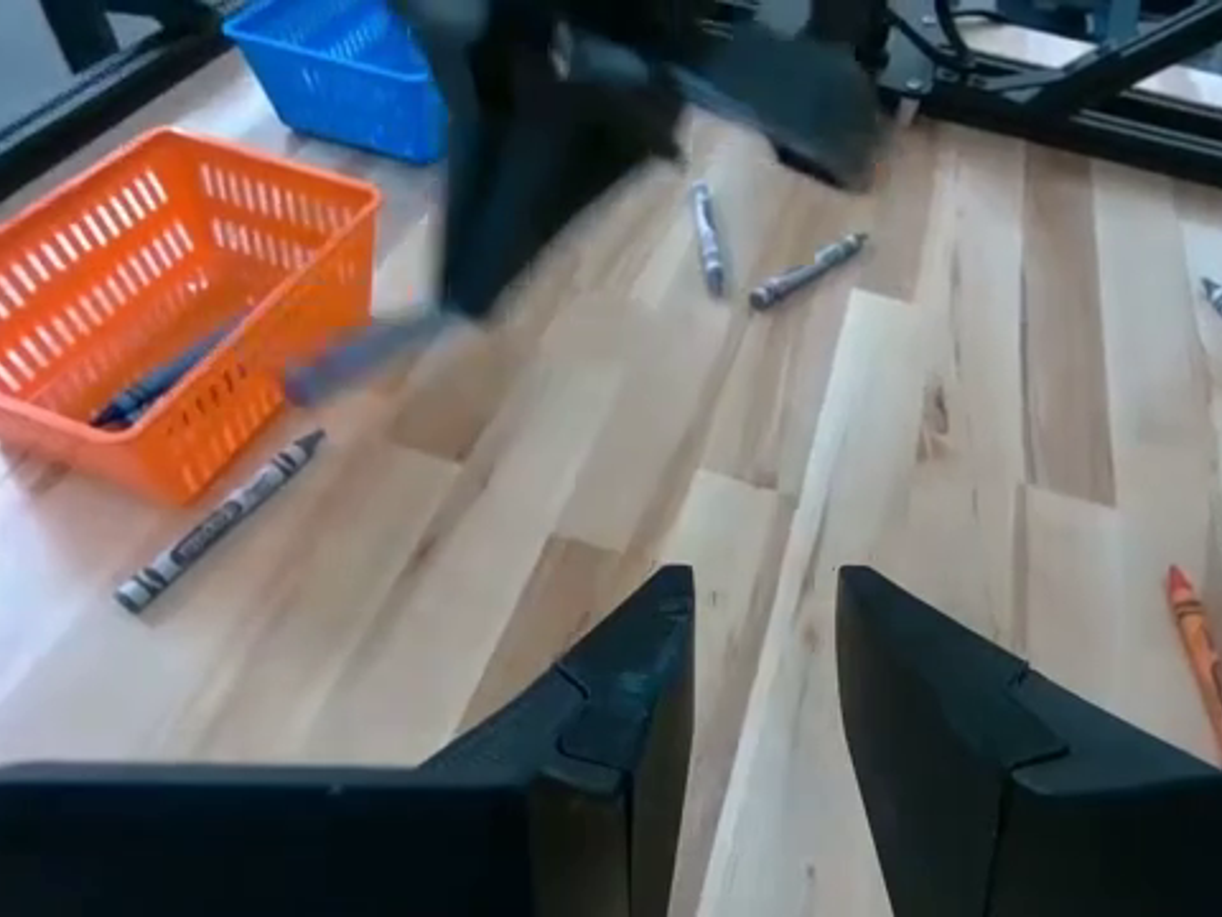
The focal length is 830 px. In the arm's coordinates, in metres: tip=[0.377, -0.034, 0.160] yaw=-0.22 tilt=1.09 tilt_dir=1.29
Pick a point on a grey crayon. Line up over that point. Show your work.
Grey crayon: pixel (151, 582)
Spot straight below the gripper: below the image
Gap right in the image ~ -0.181 m
Gap up in the image ~ 0.098 m
Image right, in the arm's axes = (cos(yaw), sin(yaw)) = (cos(-0.22), sin(-0.22)) = (0.976, -0.218)
Image up, in the arm's axes = (-sin(yaw), cos(yaw)) = (0.218, 0.976)
Move = gap right * image right + gap up * image up = -0.181 * (0.976, -0.218) + 0.098 * (0.218, 0.976) = (-0.155, 0.135) m
Target = tip + move = (0.377, -0.034) + (-0.155, 0.135) = (0.222, 0.101) m
Distance to move = sqrt((-0.155)**2 + 0.135**2) = 0.206 m
Lined up already (within 0.02 m)? 0.206 >= 0.02, so no
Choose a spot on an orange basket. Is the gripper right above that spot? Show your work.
Orange basket: pixel (202, 233)
Spot straight below the gripper: below the image
Gap right in the image ~ -0.227 m
Gap up in the image ~ 0.274 m
Image right, in the arm's axes = (cos(yaw), sin(yaw)) = (cos(-0.22), sin(-0.22)) = (0.976, -0.218)
Image up, in the arm's axes = (-sin(yaw), cos(yaw)) = (0.218, 0.976)
Move = gap right * image right + gap up * image up = -0.227 * (0.976, -0.218) + 0.274 * (0.218, 0.976) = (-0.162, 0.317) m
Target = tip + move = (0.377, -0.034) + (-0.162, 0.317) = (0.215, 0.283) m
Distance to move = sqrt((-0.162)**2 + 0.317**2) = 0.356 m
Lined up (within 0.02 m)? 0.356 >= 0.02, so no
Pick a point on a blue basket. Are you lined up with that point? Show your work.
Blue basket: pixel (390, 110)
Spot straight below the gripper: below the image
Gap right in the image ~ -0.159 m
Gap up in the image ~ 0.362 m
Image right, in the arm's axes = (cos(yaw), sin(yaw)) = (cos(-0.22), sin(-0.22)) = (0.976, -0.218)
Image up, in the arm's axes = (-sin(yaw), cos(yaw)) = (0.218, 0.976)
Move = gap right * image right + gap up * image up = -0.159 * (0.976, -0.218) + 0.362 * (0.218, 0.976) = (-0.076, 0.388) m
Target = tip + move = (0.377, -0.034) + (-0.076, 0.388) = (0.301, 0.354) m
Distance to move = sqrt((-0.076)**2 + 0.388**2) = 0.395 m
Lined up (within 0.02 m)? 0.395 >= 0.02, so no
